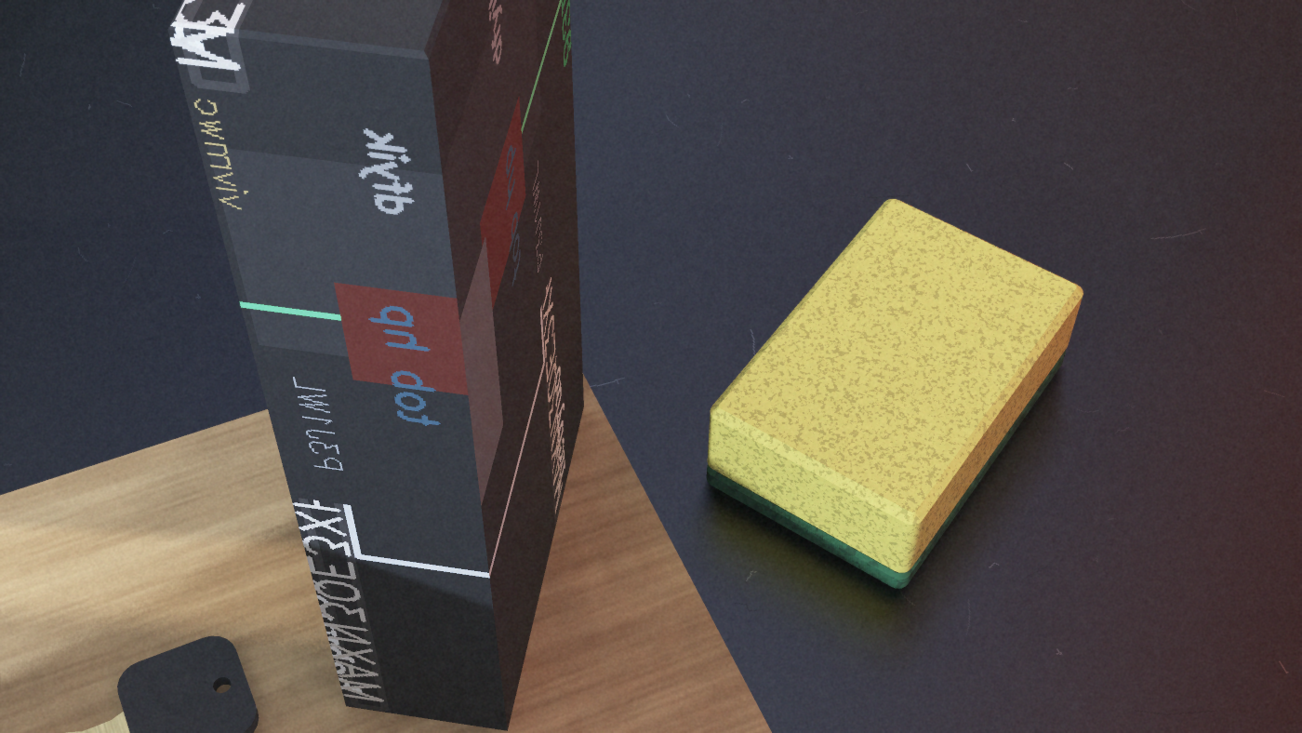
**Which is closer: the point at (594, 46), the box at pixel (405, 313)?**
From the camera's viewpoint, the closer of the point at (594, 46) and the box at pixel (405, 313) is the box at pixel (405, 313).

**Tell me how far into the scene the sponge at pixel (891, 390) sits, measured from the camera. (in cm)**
Relative to the camera, the sponge at pixel (891, 390) sits at a depth of 42.1 cm.

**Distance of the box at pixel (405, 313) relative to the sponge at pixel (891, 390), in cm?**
Between the sponge at pixel (891, 390) and the box at pixel (405, 313), the distance is 16.6 cm.

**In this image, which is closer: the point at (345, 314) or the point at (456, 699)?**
Depth-wise, of the point at (345, 314) and the point at (456, 699), the nearer is the point at (345, 314).

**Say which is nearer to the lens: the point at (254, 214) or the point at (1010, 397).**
In the comparison between the point at (254, 214) and the point at (1010, 397), the closer to the camera is the point at (254, 214).

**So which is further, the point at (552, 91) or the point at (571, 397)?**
Depth comparison of the point at (552, 91) and the point at (571, 397): the farther is the point at (571, 397).

